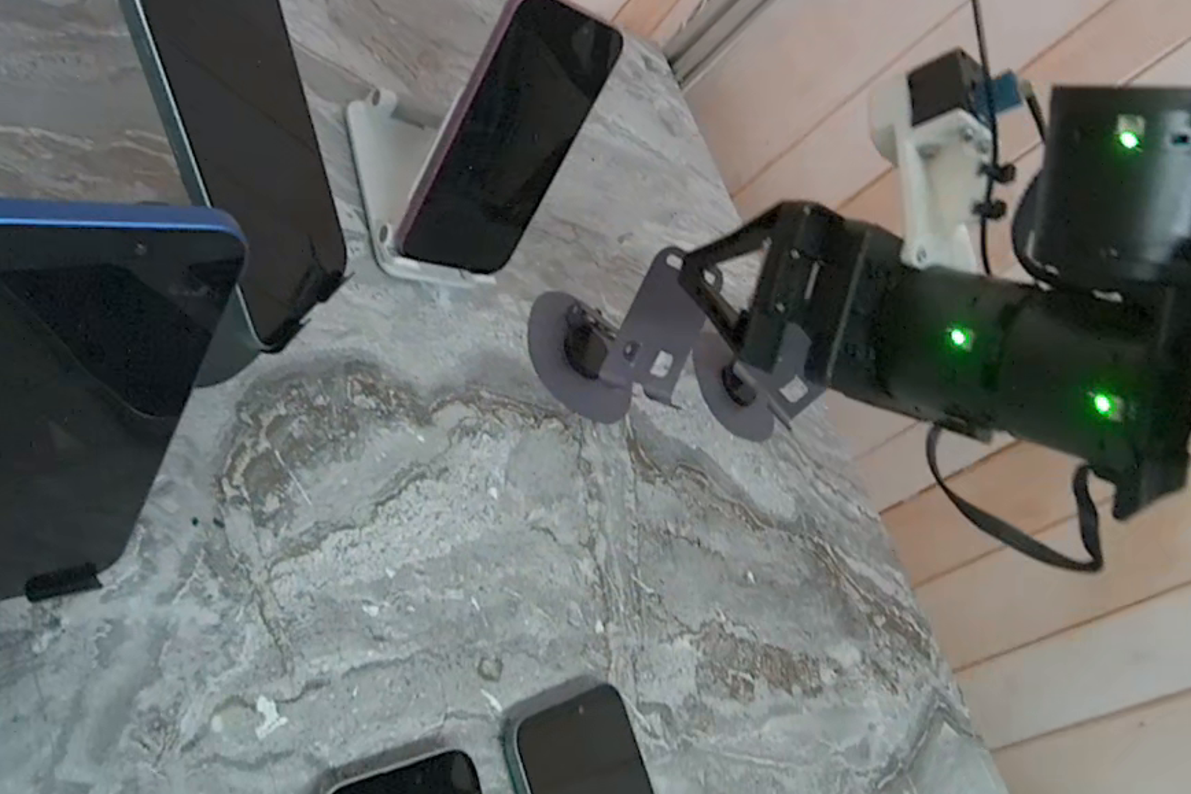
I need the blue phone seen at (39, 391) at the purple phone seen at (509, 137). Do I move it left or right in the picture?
Right.

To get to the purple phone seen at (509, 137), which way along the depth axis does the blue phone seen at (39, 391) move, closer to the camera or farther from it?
Farther.

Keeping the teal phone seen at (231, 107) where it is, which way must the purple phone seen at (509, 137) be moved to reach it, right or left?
Left.

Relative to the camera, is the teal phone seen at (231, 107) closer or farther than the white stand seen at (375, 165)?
Closer.

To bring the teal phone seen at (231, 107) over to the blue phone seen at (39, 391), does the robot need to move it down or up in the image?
Down.

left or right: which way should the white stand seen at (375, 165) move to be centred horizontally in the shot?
Right.

